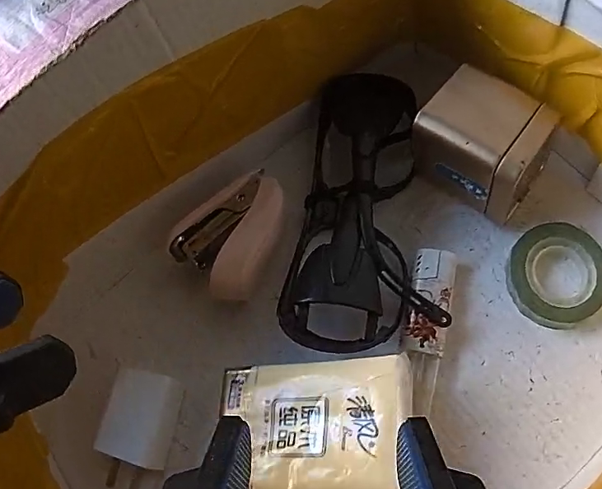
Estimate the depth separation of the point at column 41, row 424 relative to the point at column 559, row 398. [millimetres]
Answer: 42 mm.
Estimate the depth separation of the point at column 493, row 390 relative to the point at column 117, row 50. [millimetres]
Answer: 27 mm.
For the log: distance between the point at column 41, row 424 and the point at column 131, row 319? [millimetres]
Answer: 76 mm.
